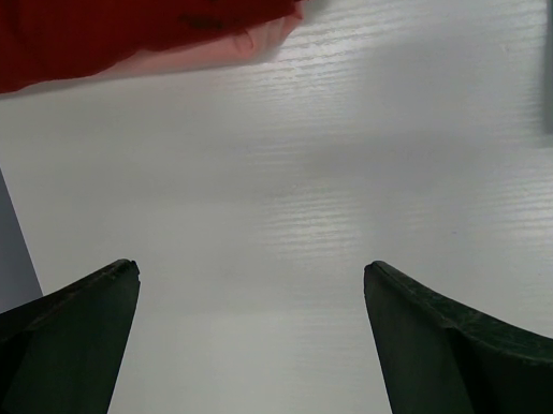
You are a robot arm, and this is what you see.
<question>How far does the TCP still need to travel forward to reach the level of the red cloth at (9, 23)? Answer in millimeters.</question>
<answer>99</answer>
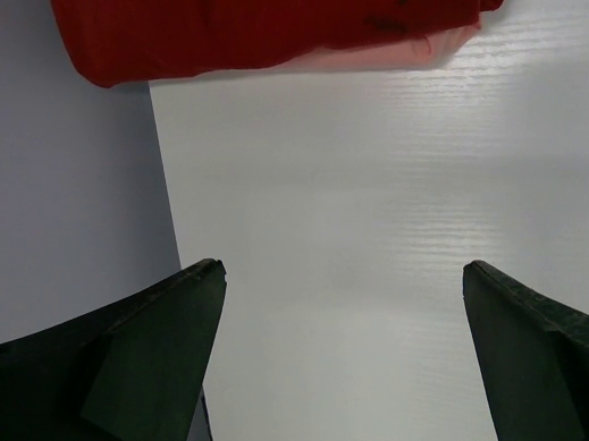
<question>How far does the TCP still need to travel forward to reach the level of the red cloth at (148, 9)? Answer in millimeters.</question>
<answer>124</answer>
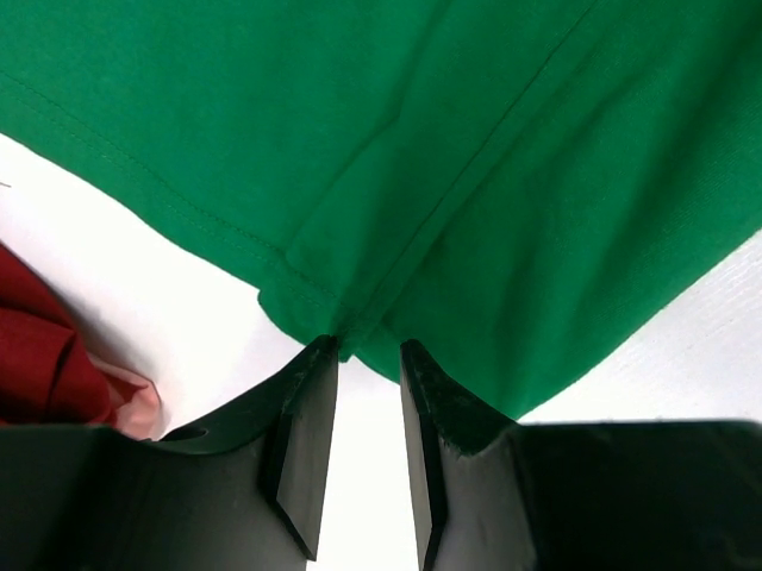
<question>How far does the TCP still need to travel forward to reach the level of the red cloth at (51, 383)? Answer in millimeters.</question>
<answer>15</answer>
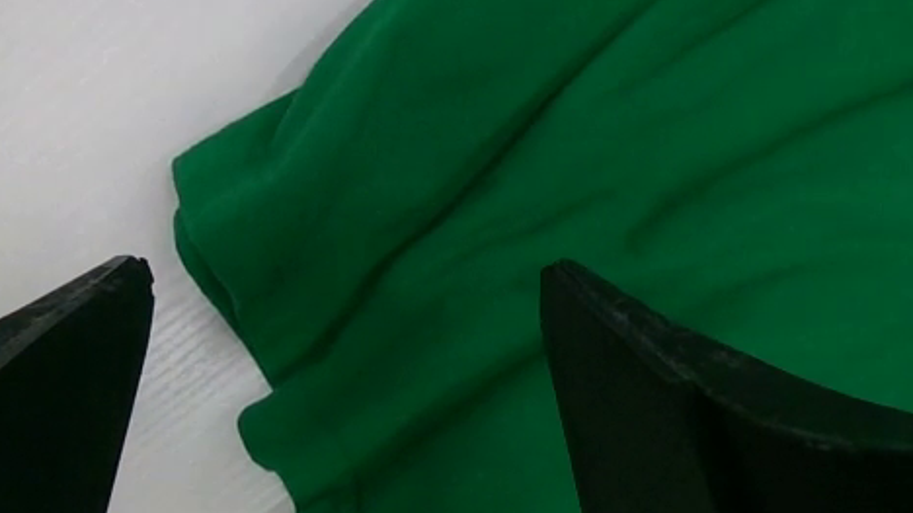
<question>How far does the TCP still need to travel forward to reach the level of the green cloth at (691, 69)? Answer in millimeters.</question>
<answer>68</answer>
